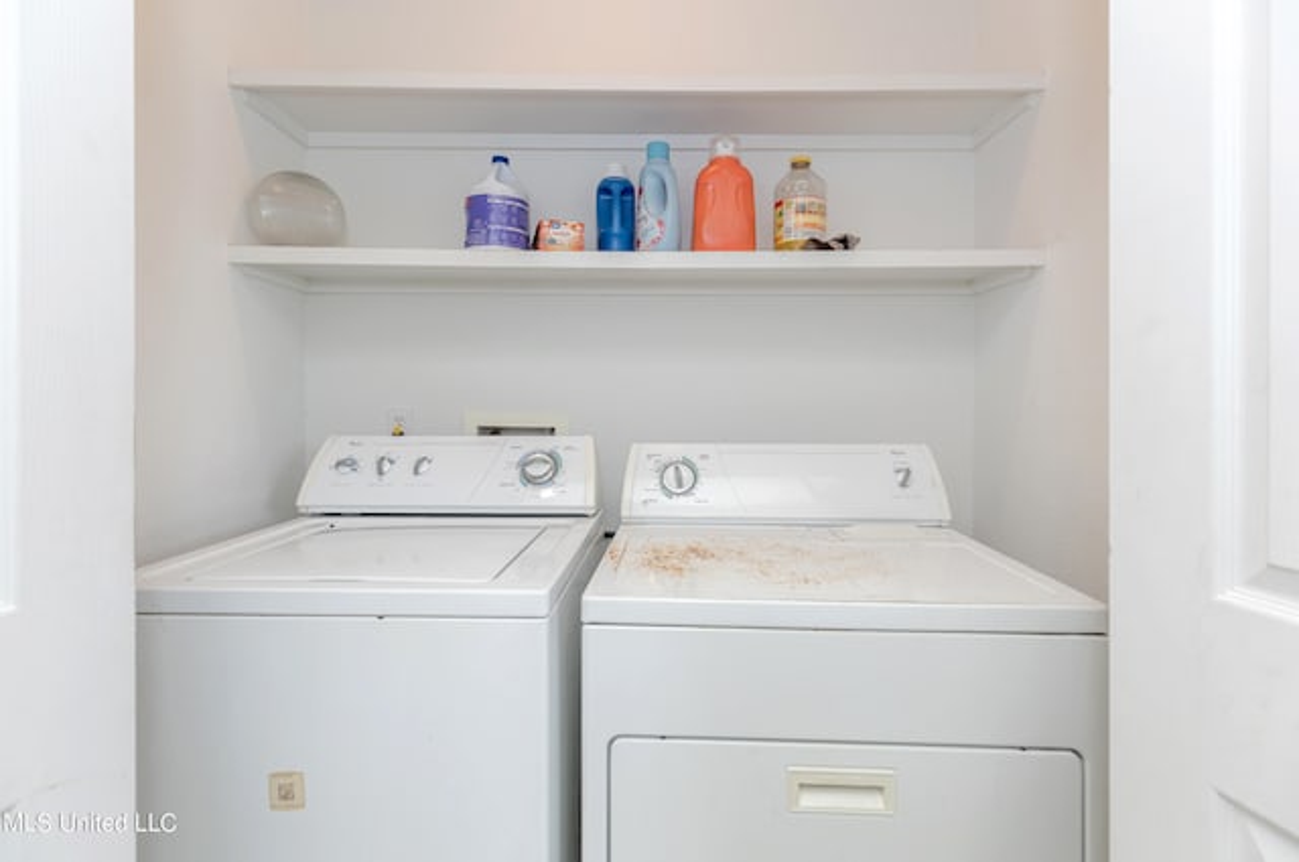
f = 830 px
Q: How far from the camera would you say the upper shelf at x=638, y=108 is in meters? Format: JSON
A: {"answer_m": 1.7}
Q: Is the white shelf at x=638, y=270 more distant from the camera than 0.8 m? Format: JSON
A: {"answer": true}
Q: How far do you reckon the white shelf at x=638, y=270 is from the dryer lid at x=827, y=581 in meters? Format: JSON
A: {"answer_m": 0.8}
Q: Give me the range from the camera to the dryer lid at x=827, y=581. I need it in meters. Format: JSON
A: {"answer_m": 1.2}
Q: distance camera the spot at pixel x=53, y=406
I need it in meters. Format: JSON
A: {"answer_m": 0.8}
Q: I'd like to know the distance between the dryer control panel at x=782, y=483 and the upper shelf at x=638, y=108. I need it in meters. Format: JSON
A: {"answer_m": 0.8}
